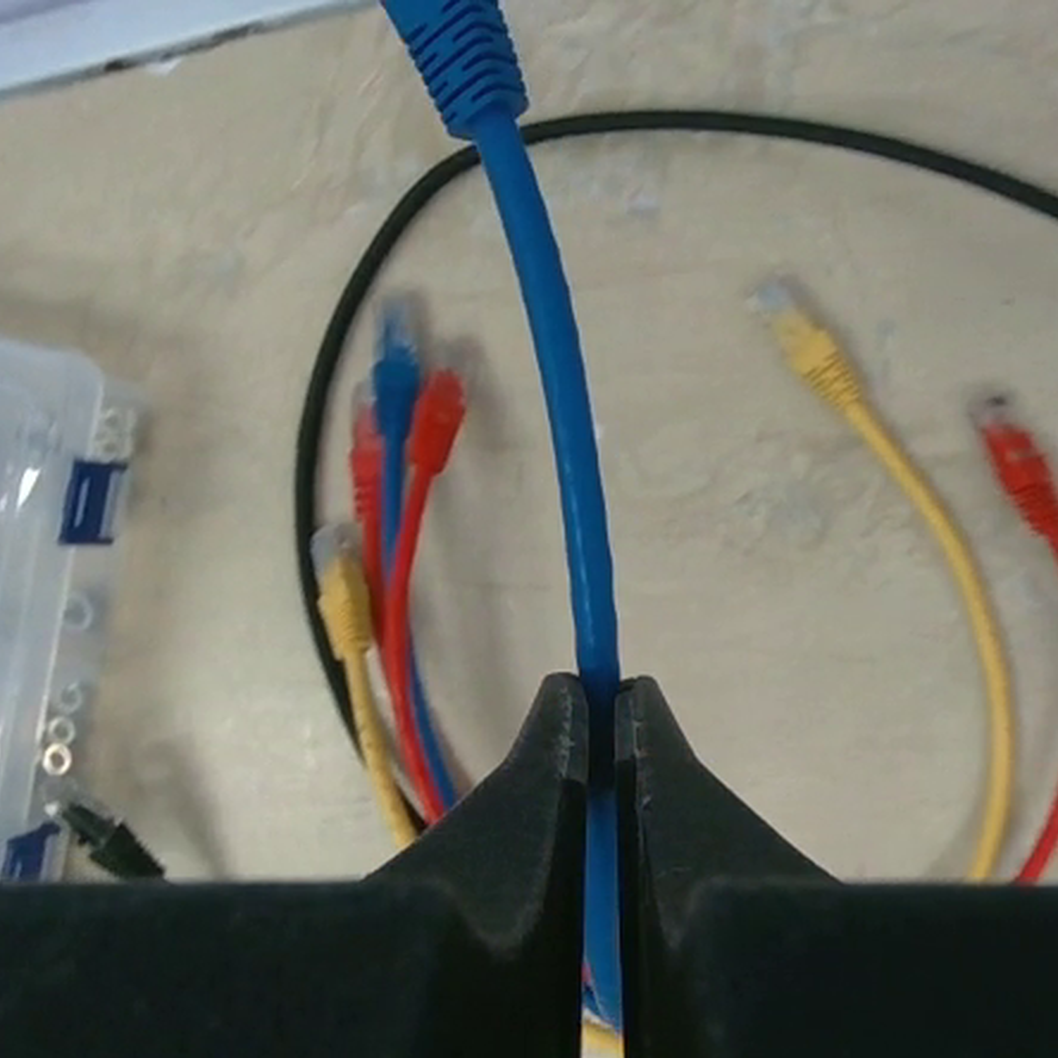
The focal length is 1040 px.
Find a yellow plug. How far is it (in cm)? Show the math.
Location: (808, 346)
Edges: (758, 289), (857, 404)
Size in pixels = √((857 - 758)² + (404 - 289)²) = 152 px
True size ≈ 4.5 cm
Distance from the camera = focal length × true size / size in pixels = 1040 × 4.5 / 152 = 30.8 cm
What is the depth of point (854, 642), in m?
0.311
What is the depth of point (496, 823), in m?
0.090
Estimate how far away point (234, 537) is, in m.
0.337
